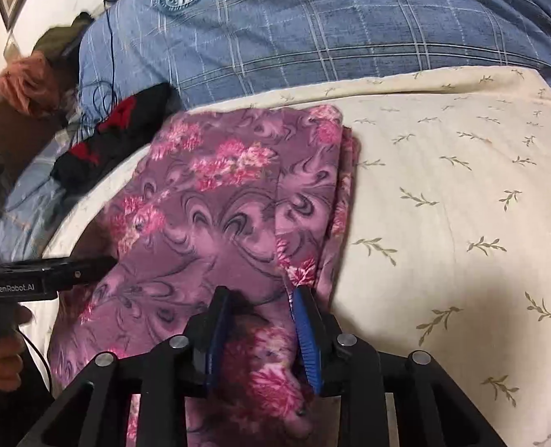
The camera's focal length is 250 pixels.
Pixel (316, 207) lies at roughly 14.1 cm from the camera.
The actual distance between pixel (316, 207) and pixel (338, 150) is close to 5.2 cm.
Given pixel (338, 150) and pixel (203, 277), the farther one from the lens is pixel (338, 150).
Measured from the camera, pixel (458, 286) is 9.8 cm away.
